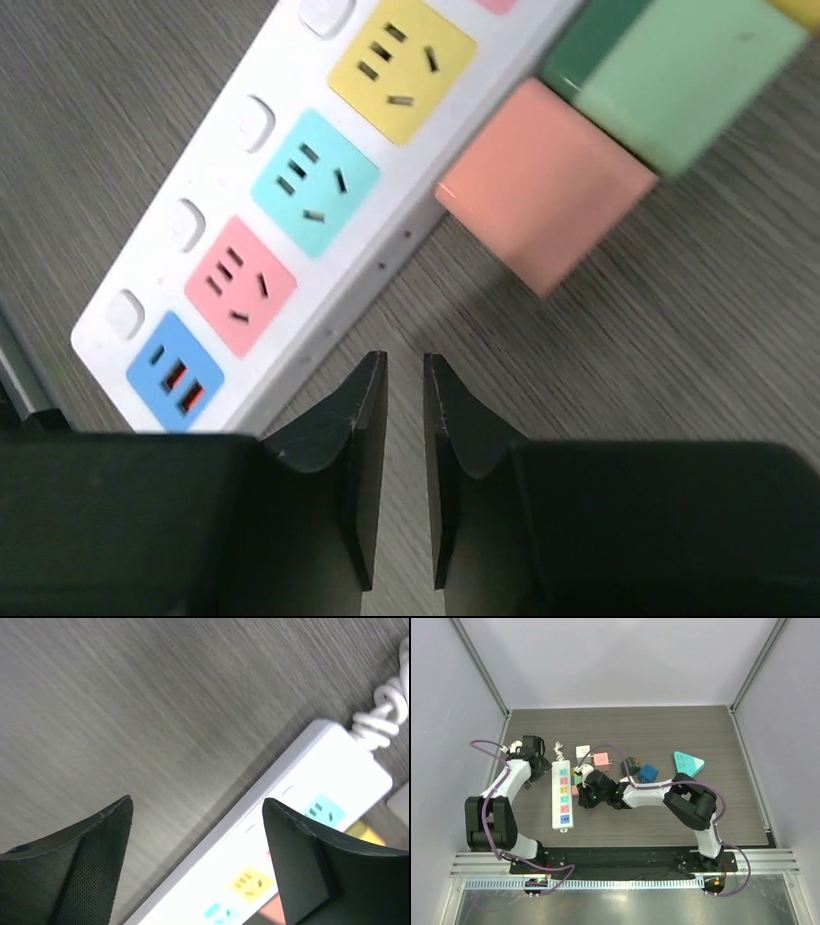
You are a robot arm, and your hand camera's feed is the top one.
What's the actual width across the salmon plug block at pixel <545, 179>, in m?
0.042
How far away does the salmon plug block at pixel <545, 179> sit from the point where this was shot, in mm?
128
